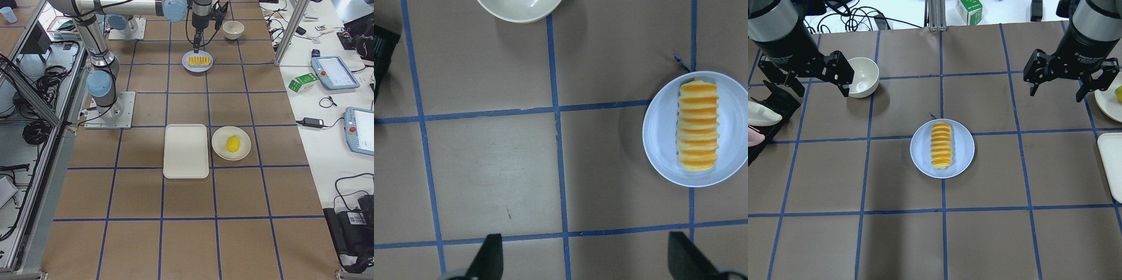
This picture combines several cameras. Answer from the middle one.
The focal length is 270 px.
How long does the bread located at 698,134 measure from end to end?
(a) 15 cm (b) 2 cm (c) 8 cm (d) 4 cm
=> a
